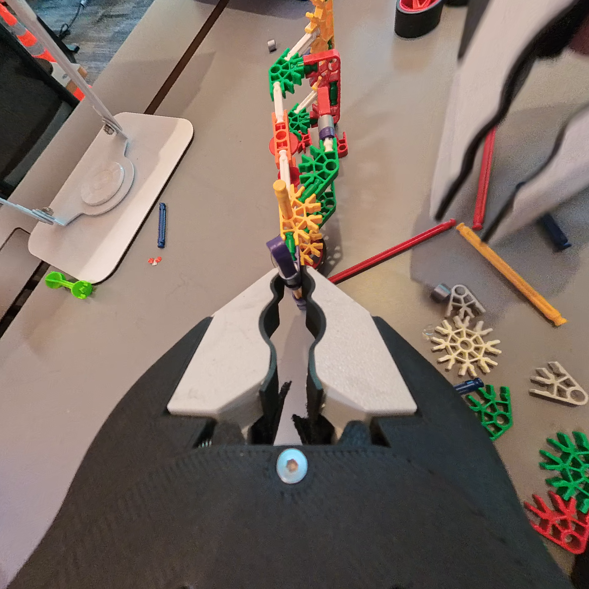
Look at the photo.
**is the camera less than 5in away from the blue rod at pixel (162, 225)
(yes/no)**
No

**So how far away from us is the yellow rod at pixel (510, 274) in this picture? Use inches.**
Around 6in

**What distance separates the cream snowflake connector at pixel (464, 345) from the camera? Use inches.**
Around 6in

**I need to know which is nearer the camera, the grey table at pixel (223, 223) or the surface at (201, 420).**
The surface at (201, 420)

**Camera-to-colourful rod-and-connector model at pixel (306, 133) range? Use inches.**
Around 8in

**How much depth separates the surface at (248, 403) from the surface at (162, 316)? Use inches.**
Around 7in

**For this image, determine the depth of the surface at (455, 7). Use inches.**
Around 10in

